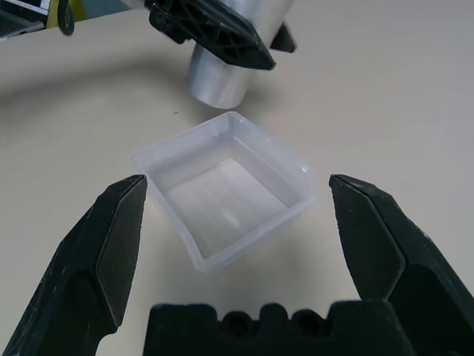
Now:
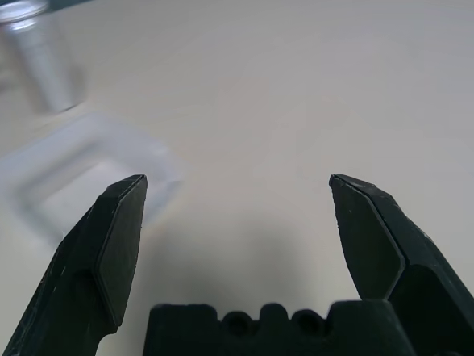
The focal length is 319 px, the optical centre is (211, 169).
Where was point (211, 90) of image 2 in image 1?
[343, 101]
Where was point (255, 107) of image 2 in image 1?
[393, 131]
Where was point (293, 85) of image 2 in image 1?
[442, 114]
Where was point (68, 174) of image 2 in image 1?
[194, 164]
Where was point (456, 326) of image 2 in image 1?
on the gripper
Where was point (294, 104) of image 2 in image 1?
[442, 137]
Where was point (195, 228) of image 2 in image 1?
[319, 255]
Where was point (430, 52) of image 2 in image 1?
out of view
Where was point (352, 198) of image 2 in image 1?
on the gripper
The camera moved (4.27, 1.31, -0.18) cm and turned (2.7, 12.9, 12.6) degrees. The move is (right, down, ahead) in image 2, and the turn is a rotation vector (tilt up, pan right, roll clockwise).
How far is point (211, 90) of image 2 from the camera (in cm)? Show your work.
In image 1: (343, 101)
Lens distortion: small
Corrected for the turn = (343, 101) rotated by (-2.7, -12.9, -12.6) degrees = (250, 102)
Parallax in x = 250 − 211 = 39 px
Pixels from centre = 250 − 211 = 39 px
Depth = (focal length × move right − pixels from centre × move ahead) ÷ parallax = (319 × 4.27 − 39 × (-0.18)) ÷ 39 = (1362.13 − (-7.02)) ÷ 39 = 1369.15 ÷ 39 = 35.1 cm
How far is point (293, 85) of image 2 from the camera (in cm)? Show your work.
In image 1: (442, 114)
Lens distortion: too large to triangulate
Estimated depth ≈ 33.4 cm
